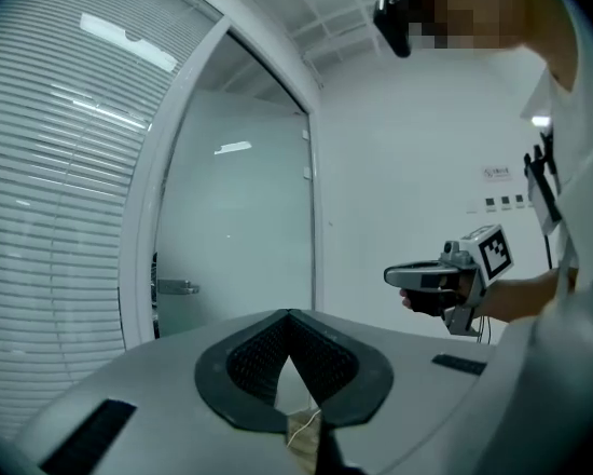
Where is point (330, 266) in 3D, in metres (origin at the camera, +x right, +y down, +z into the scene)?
(0.244, 0.205, 1.155)

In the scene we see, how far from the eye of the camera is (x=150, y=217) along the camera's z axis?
28.2 centimetres

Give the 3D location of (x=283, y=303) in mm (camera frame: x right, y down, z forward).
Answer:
(-60, 312, 733)

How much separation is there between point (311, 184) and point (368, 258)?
2.085ft

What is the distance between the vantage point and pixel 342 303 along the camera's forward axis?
109.3 centimetres

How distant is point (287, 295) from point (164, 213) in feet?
2.05

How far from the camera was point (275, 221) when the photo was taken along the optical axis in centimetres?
72.7

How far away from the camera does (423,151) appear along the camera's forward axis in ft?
3.06

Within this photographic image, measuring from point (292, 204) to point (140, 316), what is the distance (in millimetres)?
782

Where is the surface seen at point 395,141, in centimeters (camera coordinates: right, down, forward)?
(76.1, -71.5, 104.0)

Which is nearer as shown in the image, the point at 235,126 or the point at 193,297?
the point at 193,297

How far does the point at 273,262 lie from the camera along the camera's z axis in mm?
697

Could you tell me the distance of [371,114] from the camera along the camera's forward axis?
3.756 ft

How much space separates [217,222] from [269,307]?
406mm

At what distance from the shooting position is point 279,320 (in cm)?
9.8

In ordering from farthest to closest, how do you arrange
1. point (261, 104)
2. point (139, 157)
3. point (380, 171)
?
point (380, 171) → point (261, 104) → point (139, 157)

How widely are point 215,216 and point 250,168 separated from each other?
26.4cm

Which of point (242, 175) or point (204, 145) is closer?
point (204, 145)

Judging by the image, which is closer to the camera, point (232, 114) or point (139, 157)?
point (139, 157)

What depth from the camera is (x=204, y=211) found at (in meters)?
0.44

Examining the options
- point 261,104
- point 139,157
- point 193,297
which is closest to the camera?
point 139,157

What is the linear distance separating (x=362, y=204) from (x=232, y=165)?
921mm

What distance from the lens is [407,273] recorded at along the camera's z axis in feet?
0.70
